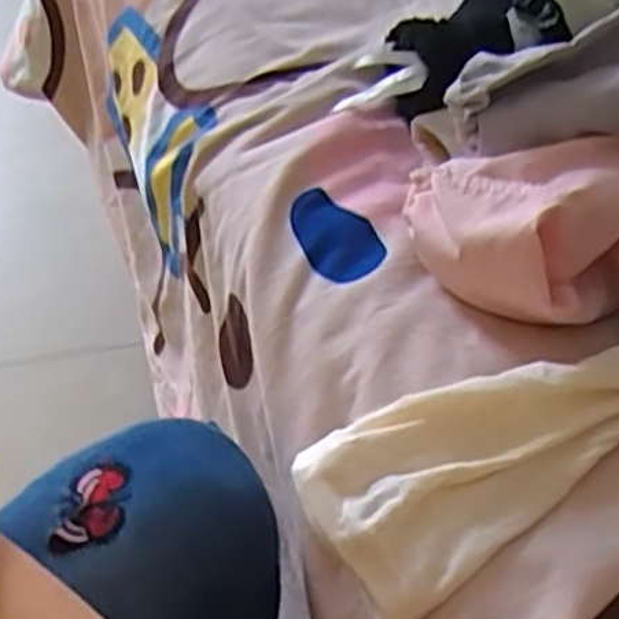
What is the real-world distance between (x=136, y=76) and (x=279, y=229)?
8.88 inches

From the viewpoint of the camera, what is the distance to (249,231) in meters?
0.445

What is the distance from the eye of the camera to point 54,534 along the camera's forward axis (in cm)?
33.1

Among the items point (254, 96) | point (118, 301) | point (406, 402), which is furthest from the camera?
point (118, 301)

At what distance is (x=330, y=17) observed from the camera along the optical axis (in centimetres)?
57.0

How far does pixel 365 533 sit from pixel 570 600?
3.05 inches

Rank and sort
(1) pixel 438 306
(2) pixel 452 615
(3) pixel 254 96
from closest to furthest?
(2) pixel 452 615 → (1) pixel 438 306 → (3) pixel 254 96

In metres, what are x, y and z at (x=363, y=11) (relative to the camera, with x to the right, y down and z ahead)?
(0.037, -0.204, 0.582)

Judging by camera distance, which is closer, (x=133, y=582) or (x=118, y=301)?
(x=133, y=582)

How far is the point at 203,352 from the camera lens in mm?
537

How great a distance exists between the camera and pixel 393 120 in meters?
0.489

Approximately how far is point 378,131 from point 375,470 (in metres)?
0.222

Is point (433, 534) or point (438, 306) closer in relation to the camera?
point (433, 534)

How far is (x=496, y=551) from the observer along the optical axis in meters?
0.318

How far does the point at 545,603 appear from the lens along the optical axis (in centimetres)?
30.6

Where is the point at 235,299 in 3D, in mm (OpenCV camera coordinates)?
(-40, -5, 461)

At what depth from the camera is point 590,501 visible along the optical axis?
327 mm

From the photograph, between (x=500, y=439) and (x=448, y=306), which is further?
(x=448, y=306)

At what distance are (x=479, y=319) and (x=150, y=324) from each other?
35.3 centimetres

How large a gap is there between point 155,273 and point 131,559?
0.325 metres

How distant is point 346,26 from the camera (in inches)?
22.27

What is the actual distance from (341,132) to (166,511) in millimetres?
241

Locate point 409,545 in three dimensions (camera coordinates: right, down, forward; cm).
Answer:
(3.8, 8.9, 32.0)
